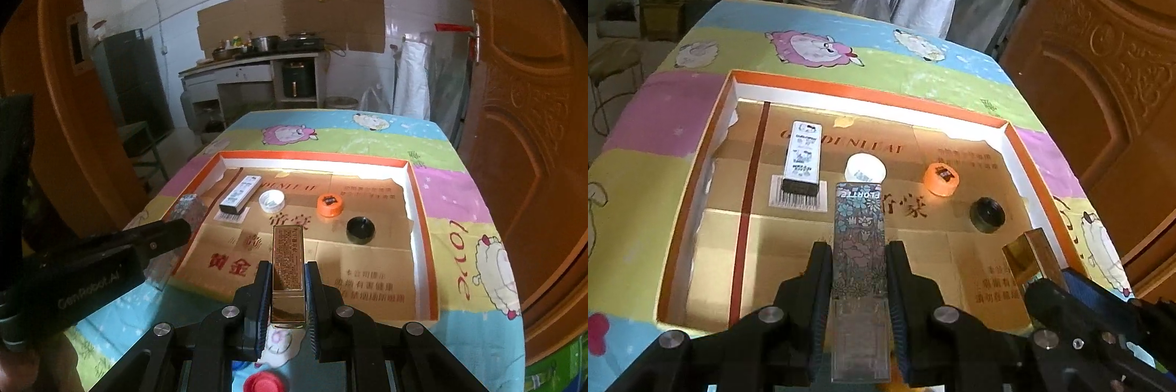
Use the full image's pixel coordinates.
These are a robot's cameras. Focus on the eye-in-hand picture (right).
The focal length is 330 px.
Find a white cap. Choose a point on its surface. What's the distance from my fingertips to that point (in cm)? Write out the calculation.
Where the fingertips would meet: at (859, 252), depth ≈ 13.1 cm
White cap: at (866, 169), depth ≈ 24.9 cm
Ahead = object depth - fingertip depth = 24.9 - 13.1 = 11.8 cm
Right of the fingertips ≈ 0.5 cm
Down from the fingertips ≈ -3.3 cm
Distance = √(ahead² + right² + down²) = √(11.8² + 0.5² + (-3.3)²) = 12.3 cm
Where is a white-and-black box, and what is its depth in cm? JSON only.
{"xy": [802, 161], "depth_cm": 23.6}
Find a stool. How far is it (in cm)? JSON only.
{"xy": [611, 61], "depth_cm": 86.1}
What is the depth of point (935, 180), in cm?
26.5
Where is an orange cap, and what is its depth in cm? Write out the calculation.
Position in the image: (941, 178)
Edges: (924, 173), (957, 187)
Span in the image = √((957 - 924)² + (187 - 173)²) = 36 px
True span ≈ 3.0 cm
Depth = focal length × true span / span in the image = 330 × 3.0 / 36 = 27.5 cm
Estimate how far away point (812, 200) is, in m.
0.231
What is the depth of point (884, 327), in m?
0.101
